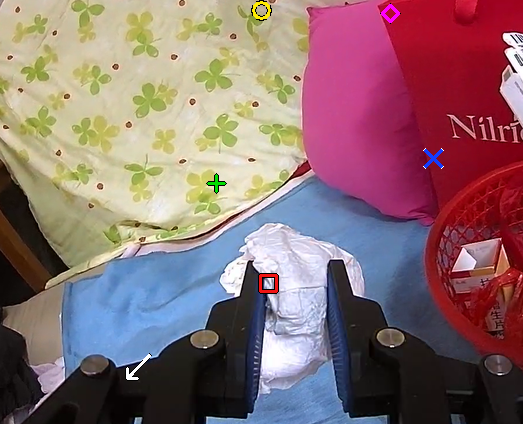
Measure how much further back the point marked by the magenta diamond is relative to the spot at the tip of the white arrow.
24.0 centimetres

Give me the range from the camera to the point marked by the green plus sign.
92.7 centimetres

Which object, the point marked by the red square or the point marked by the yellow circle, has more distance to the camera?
The point marked by the yellow circle

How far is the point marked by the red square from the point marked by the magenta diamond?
33.1 centimetres

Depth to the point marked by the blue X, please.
41.1 centimetres

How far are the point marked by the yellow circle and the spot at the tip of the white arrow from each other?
85.8 centimetres

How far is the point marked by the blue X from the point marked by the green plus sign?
61.6 centimetres

